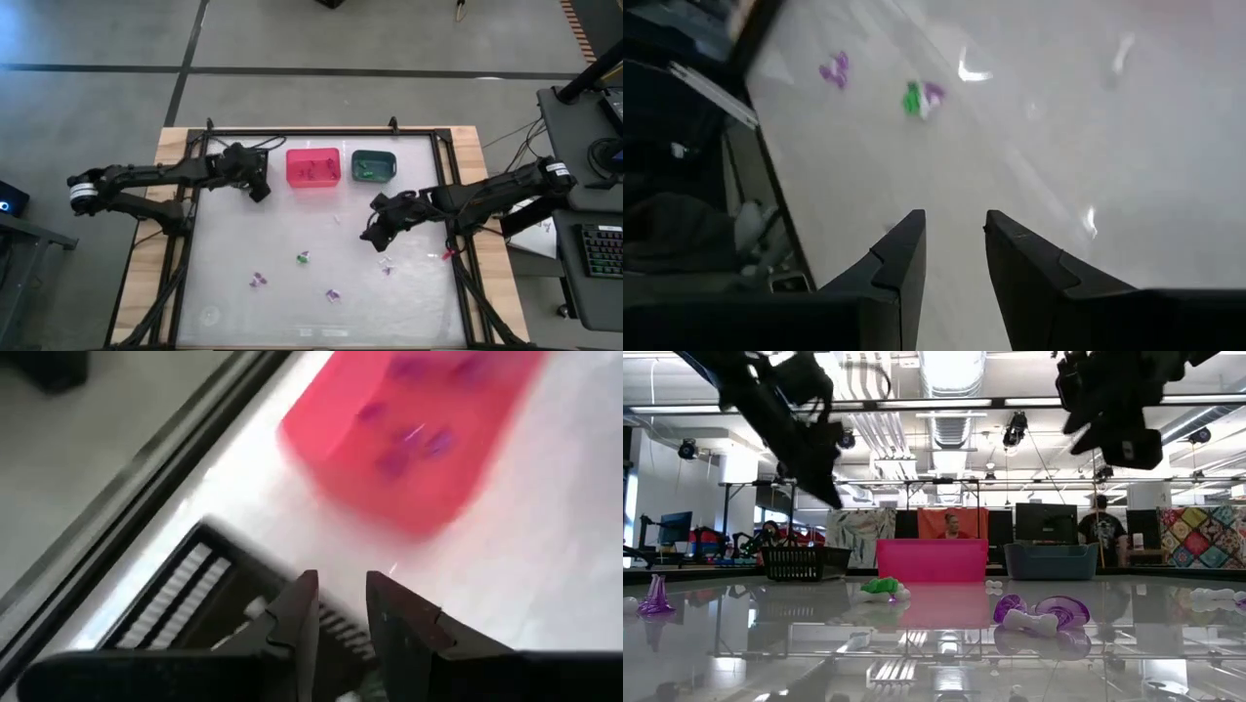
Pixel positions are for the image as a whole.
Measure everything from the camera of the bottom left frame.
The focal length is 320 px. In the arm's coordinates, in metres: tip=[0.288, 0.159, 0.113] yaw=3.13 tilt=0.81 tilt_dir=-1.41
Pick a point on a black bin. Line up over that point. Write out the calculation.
Black bin: at (185, 606)
Where the gripper would land: (359, 625)
Offset right in the image ~ -0.119 m
Offset up in the image ~ 0.017 m
Image right, in the arm's axes = (cos(yaw), sin(yaw)) = (cos(3.13), sin(3.13)) = (-1.000, 0.012)
Image up, in the arm's axes = (-sin(yaw), cos(yaw)) = (-0.012, -1.000)
Move = offset right * image right + offset up * image up = -0.119 * (-1.000, 0.012) + 0.017 * (-0.012, -1.000) = (0.119, -0.018) m
New position = tip + move = (0.288, 0.159) + (0.119, -0.018) = (0.407, 0.141) m
Distance to move = sqrt(0.119**2 + (-0.018)**2) = 0.120 m
Already lined up (within 0.02 m)? 0.120 >= 0.02, so no
